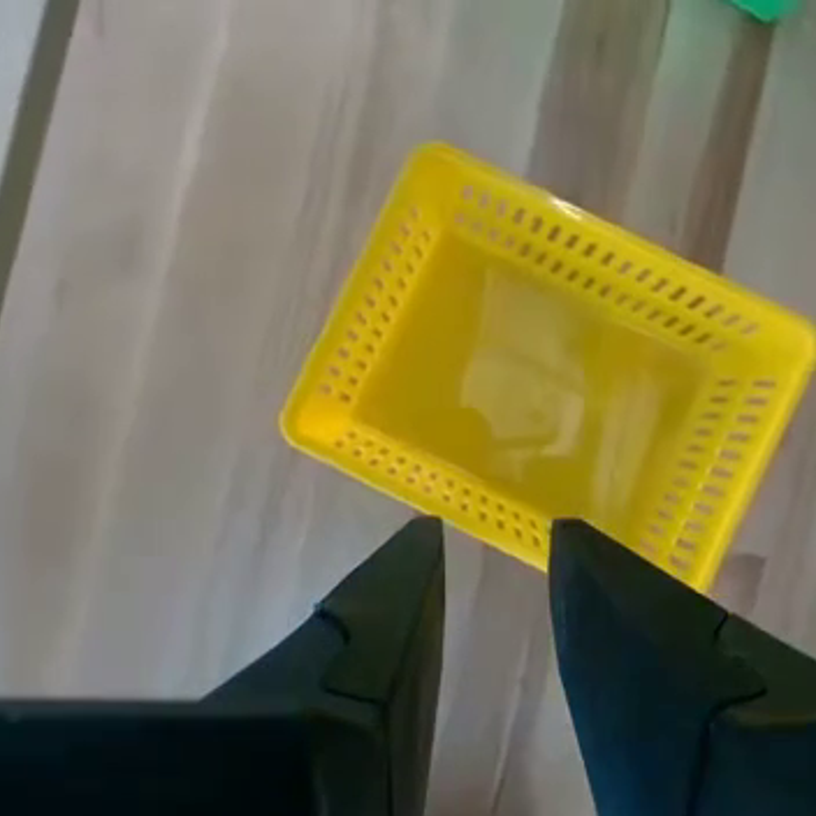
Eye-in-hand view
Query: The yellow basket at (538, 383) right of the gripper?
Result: yes
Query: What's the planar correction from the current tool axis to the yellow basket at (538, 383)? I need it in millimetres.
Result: 29 to the right, 34 down
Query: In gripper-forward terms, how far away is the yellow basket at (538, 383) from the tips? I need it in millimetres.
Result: 198
